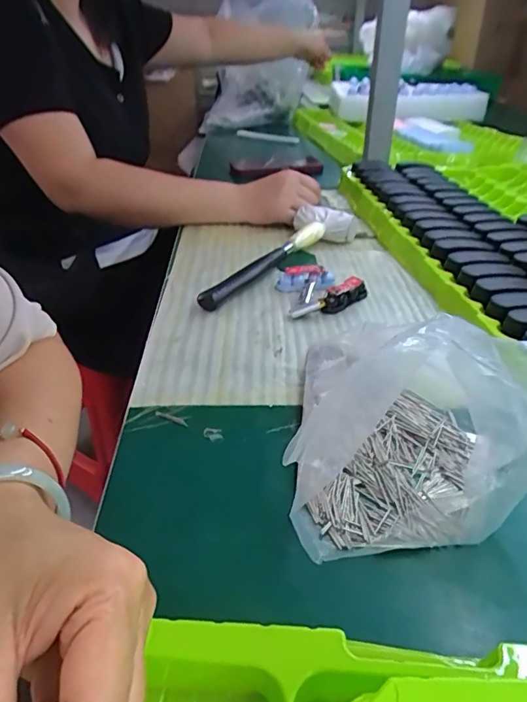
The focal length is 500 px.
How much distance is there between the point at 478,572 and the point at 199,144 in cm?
228.6

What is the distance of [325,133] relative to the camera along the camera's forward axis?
110.1 cm

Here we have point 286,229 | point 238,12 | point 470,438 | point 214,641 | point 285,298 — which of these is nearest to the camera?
point 214,641

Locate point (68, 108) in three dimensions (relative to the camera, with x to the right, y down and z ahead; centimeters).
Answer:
(-26.2, -32.8, 67.5)

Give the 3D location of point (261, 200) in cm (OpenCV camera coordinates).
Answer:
(-0.3, -20.1, 66.8)

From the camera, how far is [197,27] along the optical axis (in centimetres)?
99.2

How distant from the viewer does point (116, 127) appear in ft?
2.612

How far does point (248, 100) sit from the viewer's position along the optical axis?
4.283ft

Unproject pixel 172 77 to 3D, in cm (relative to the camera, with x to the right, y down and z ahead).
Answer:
(-39.9, -120.5, 220.4)

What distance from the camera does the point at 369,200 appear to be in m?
0.702

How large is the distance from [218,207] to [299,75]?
804 millimetres

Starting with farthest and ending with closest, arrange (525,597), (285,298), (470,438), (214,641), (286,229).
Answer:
(286,229) > (285,298) > (470,438) > (525,597) > (214,641)

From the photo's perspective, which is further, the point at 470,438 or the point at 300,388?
the point at 300,388

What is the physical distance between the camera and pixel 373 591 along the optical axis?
273 mm

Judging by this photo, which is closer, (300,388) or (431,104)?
(300,388)

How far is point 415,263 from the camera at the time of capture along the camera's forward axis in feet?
1.782

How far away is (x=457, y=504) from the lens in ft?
0.965

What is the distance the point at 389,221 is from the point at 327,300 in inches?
8.40

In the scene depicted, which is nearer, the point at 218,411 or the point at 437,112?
the point at 218,411

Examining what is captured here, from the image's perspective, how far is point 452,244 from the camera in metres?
0.533

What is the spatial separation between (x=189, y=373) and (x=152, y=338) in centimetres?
6.7

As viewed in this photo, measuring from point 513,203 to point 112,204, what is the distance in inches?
22.25

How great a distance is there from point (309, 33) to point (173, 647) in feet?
4.189
